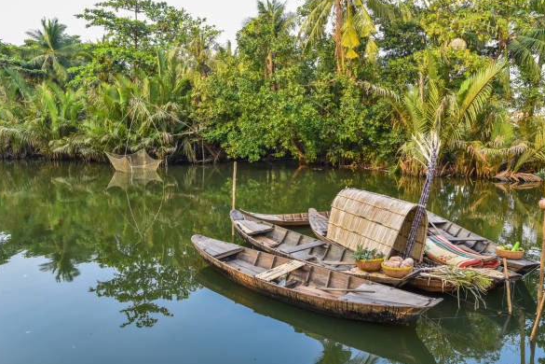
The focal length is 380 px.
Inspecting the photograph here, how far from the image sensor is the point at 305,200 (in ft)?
41.3

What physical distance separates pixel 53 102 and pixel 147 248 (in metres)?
18.0

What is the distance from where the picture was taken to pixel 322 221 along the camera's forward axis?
8594 millimetres

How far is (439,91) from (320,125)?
565 centimetres

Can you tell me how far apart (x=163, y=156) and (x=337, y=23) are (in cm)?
1146

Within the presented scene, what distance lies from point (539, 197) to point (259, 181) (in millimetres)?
10558

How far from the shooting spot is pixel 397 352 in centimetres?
432

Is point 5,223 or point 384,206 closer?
point 384,206

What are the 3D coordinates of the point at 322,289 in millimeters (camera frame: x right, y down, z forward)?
(684, 1461, 5208)

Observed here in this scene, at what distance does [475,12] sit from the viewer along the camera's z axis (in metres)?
16.4

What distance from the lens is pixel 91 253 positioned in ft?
25.0

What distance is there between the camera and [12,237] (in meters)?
8.47

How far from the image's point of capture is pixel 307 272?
18.9 feet

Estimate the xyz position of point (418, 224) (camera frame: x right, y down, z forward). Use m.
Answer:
(2.30, 0.67, 6.01)

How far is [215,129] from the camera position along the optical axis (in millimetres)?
21920

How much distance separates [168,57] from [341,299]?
20721 millimetres

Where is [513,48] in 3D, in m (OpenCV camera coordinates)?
(10.71, -5.93, 16.93)

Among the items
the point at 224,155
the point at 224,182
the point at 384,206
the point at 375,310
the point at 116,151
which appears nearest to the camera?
the point at 375,310

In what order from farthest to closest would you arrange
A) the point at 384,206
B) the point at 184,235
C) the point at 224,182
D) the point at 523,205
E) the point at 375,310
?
the point at 224,182 > the point at 523,205 > the point at 184,235 > the point at 384,206 > the point at 375,310

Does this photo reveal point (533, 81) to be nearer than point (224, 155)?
Yes

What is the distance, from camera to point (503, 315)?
5.04 meters

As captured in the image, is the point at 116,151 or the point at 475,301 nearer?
the point at 475,301

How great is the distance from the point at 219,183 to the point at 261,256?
10.4m
